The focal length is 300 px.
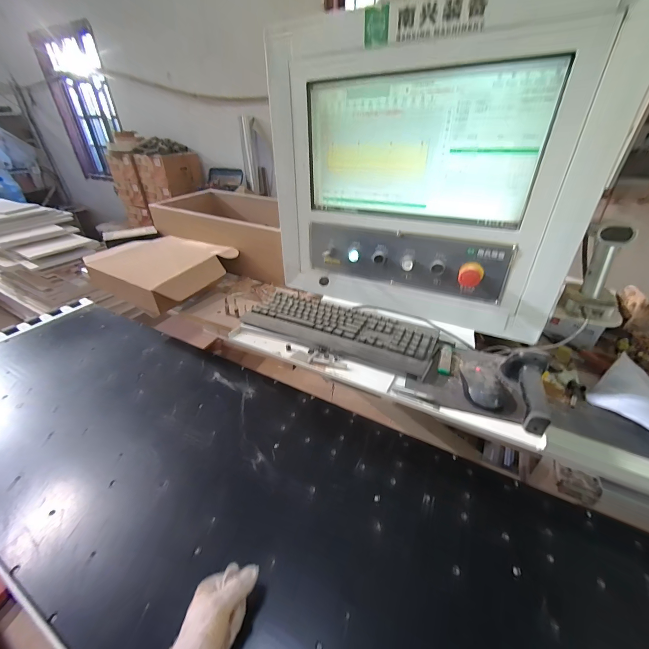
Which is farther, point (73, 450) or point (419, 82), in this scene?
point (73, 450)

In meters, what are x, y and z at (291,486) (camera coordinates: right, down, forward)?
(-0.071, 0.341, 0.641)

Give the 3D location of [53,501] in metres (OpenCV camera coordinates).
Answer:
(-0.554, 0.362, 0.616)

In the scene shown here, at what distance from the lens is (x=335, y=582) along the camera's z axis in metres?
0.508

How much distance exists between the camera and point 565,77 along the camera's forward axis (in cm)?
44.0

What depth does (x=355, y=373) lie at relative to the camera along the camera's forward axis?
2.015 ft

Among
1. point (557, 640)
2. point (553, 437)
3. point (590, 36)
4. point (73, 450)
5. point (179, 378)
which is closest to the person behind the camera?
point (590, 36)

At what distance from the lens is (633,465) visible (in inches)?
21.91

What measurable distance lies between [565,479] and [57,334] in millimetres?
1746

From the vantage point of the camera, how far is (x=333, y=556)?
538mm

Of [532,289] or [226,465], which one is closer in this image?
[532,289]

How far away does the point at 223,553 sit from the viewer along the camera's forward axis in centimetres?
54.0

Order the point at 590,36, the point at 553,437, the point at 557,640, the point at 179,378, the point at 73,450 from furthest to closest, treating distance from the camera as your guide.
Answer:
the point at 179,378 > the point at 73,450 > the point at 553,437 > the point at 557,640 > the point at 590,36

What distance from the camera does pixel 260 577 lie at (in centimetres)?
51.4

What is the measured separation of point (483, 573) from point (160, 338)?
1.082 metres

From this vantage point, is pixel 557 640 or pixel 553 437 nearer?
pixel 557 640

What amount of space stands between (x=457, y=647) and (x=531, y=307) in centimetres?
56.7

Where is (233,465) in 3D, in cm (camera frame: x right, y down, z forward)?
(-20.3, 31.6, 67.8)

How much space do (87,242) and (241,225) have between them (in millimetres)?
1685

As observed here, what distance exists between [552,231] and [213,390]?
86.6 centimetres

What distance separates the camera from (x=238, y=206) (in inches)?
58.32

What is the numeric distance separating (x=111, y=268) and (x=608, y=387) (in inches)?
57.29

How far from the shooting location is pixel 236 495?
0.620 metres
